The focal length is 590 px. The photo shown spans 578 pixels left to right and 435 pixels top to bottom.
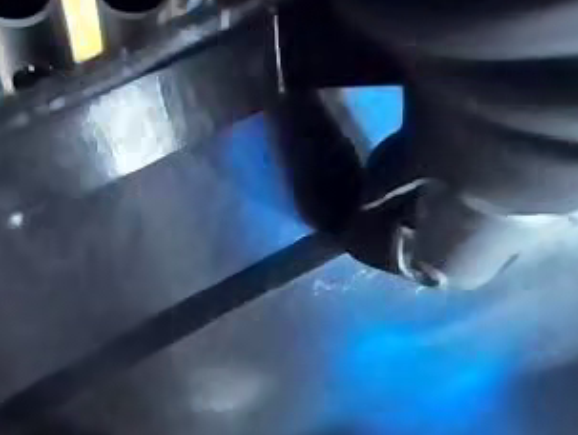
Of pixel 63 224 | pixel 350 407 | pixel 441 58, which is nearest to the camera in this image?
pixel 441 58

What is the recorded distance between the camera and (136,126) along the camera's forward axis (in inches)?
3.07

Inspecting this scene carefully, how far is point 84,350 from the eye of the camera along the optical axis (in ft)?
0.354

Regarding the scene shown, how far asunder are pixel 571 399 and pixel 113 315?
0.381ft

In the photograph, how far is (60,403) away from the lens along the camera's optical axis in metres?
0.105

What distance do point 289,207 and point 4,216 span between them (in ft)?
0.190

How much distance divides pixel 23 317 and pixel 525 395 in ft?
0.389

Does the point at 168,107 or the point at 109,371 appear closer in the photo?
the point at 168,107

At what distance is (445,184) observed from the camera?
0.253 feet

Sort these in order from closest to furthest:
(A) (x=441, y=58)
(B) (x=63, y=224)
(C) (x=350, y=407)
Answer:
(A) (x=441, y=58) → (B) (x=63, y=224) → (C) (x=350, y=407)

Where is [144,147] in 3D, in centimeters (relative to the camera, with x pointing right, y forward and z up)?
(-1.9, 7.8, 0.9)

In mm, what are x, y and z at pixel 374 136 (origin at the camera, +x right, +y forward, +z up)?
(15, 116, 14)

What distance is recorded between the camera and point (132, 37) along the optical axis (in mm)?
82

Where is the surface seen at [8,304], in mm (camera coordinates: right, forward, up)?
(-51, 100, -15)

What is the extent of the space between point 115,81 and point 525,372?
12.3 centimetres

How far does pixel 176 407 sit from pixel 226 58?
69 mm

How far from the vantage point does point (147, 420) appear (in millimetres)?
112

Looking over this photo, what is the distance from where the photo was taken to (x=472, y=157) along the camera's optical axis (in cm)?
6.9

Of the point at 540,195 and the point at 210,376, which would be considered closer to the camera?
the point at 540,195

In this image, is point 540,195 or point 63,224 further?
point 63,224

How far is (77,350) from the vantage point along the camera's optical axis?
0.107 m

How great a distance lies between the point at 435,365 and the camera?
0.143m
